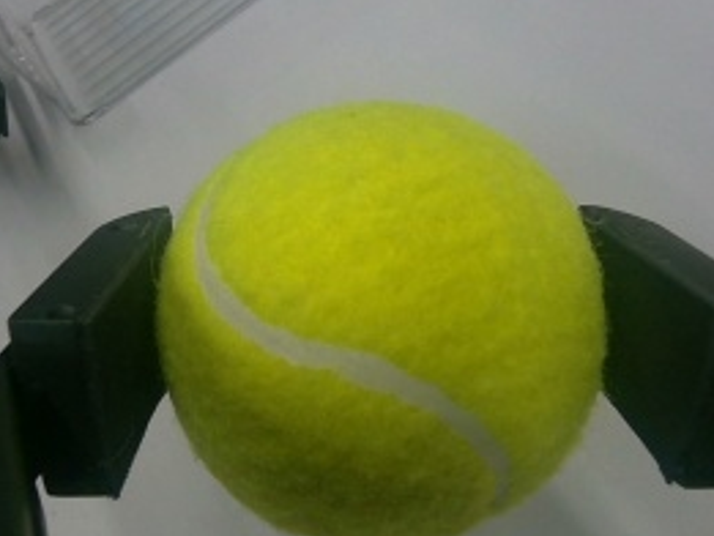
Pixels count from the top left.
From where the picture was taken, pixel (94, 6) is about 290 millimeters away.
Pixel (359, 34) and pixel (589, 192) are 114 millimeters apart.
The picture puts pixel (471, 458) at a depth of 73 millimeters.
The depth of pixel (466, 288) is 73 millimeters.
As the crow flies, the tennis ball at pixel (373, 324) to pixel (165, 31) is 248 millimeters.
